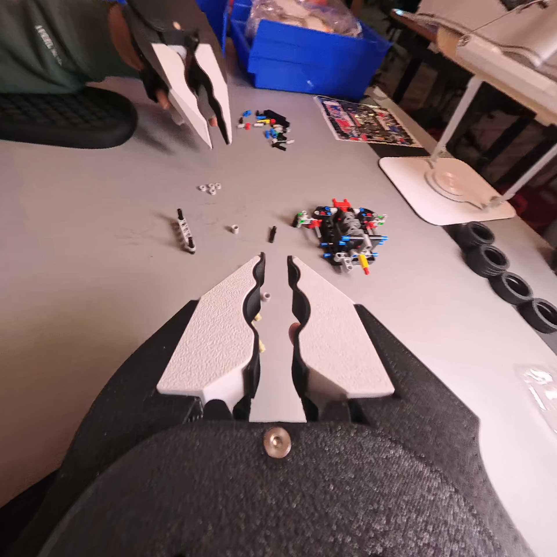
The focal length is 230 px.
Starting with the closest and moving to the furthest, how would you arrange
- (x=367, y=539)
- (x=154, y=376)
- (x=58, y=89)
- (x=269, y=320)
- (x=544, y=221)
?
1. (x=367, y=539)
2. (x=154, y=376)
3. (x=269, y=320)
4. (x=58, y=89)
5. (x=544, y=221)

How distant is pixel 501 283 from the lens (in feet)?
0.98

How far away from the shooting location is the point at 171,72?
247mm

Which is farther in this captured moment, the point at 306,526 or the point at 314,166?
the point at 314,166

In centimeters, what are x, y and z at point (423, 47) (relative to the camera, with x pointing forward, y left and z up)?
(159.5, -99.1, 157.6)

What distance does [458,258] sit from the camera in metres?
0.33

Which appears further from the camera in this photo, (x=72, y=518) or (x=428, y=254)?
(x=428, y=254)

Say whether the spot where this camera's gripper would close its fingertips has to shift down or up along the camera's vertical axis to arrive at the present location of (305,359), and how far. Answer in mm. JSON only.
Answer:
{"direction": "down", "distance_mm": 39}

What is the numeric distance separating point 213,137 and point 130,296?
0.28 m

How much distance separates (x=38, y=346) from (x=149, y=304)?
79 millimetres

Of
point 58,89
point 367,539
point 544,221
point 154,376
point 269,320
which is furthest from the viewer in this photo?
point 544,221

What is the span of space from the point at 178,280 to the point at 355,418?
20.6cm

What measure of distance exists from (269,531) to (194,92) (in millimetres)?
397

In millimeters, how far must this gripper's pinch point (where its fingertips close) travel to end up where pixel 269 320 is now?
91

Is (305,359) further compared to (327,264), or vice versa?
(327,264)

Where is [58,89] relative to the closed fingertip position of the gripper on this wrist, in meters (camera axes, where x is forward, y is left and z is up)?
(0.165, 0.299, 0.242)

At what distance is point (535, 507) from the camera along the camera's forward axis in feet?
0.61

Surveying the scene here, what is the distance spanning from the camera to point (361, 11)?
2869mm

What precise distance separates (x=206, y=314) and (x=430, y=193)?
0.45m

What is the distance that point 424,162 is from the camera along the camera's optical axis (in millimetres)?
448

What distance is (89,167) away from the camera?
0.922ft

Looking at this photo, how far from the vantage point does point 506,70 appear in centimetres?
27.3

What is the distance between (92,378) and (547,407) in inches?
16.13

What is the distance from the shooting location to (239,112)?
16.62 inches

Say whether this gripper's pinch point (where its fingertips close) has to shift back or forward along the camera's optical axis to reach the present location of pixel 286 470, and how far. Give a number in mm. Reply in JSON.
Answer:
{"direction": "back", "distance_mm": 107}

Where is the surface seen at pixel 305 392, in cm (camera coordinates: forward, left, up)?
(7.6, -0.9, -3.7)

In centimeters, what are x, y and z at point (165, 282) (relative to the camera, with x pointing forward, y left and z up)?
(22.3, 10.8, -0.4)
